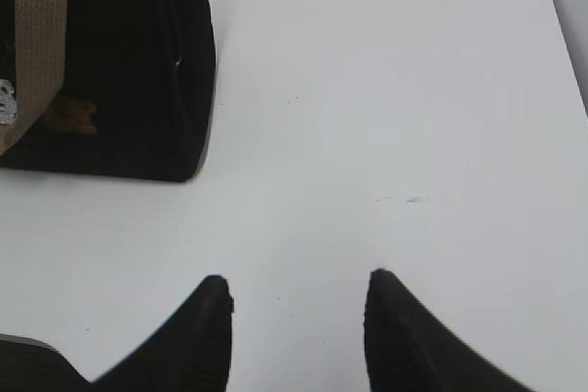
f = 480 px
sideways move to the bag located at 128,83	left 10.5 cm
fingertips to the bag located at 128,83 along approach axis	21.5 cm
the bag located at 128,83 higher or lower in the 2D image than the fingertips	higher
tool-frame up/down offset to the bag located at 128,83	up 2.1 cm
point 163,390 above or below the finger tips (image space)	below
